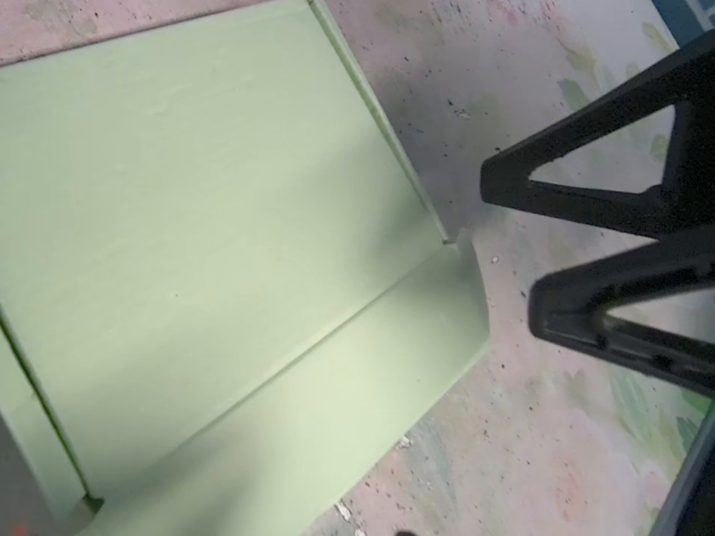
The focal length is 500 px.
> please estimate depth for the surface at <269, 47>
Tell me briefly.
The surface at <269, 47> appears at a camera distance of 17.5cm.
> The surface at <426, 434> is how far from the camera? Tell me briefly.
From the lens, the surface at <426, 434> is about 22.8cm away.
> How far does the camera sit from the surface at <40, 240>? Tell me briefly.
The camera is separated from the surface at <40, 240> by 10.9cm.
